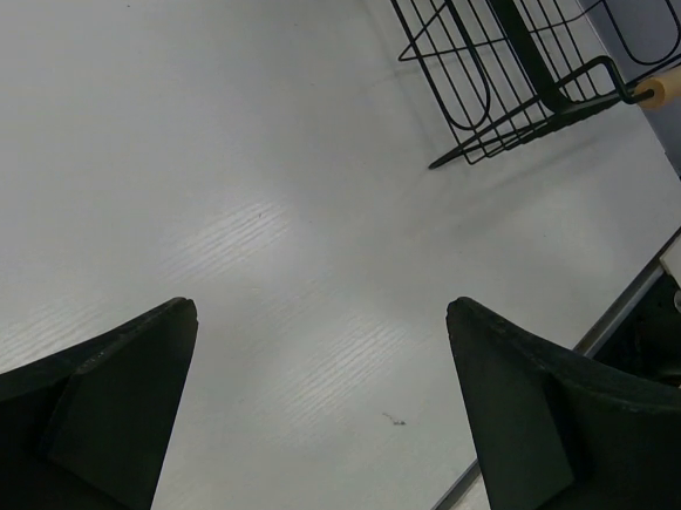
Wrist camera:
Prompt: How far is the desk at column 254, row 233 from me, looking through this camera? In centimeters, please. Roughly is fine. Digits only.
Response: 35

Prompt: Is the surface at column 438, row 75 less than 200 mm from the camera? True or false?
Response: false

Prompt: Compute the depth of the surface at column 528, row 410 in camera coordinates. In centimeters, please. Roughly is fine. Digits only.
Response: 9

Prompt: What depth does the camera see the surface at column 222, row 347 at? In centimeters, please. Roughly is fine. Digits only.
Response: 32

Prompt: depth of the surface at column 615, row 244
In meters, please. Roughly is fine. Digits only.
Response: 0.52

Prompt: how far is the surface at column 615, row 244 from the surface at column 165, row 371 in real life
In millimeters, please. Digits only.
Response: 542

